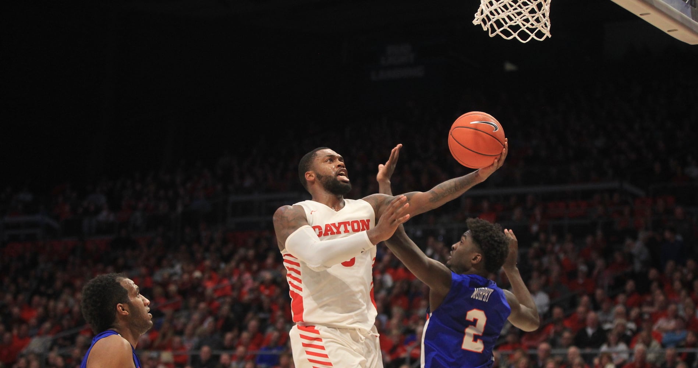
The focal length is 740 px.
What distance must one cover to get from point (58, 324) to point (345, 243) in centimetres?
1131

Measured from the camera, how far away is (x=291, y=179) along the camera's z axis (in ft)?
58.0

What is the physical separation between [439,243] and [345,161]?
754 centimetres

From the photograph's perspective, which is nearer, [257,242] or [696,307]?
[696,307]

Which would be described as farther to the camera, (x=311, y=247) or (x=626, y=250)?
(x=626, y=250)

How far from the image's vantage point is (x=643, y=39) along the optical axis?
2064cm

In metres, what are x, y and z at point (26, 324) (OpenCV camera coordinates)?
(-5.94, 2.58, 13.57)

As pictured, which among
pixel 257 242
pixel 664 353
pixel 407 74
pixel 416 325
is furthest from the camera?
pixel 407 74

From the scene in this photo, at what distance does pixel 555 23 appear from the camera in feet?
70.3

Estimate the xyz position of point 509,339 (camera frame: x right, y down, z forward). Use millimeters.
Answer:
(1972, 1915, 9086)

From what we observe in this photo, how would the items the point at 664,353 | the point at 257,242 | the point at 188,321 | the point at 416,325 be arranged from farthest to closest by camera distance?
the point at 257,242 > the point at 188,321 > the point at 416,325 > the point at 664,353

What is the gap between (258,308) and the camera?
12.0 m

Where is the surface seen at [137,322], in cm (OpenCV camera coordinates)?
(-108, 71, 377)

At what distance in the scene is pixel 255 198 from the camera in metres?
16.4

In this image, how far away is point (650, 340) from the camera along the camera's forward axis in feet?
26.8

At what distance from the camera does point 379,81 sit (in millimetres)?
23344

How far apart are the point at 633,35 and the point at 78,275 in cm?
1594

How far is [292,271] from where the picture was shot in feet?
13.3

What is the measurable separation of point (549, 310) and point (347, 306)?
664 cm

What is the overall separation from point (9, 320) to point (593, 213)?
1087 centimetres

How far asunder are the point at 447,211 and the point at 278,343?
514 centimetres

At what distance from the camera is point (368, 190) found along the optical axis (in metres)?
15.4

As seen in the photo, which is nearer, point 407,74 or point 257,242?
point 257,242
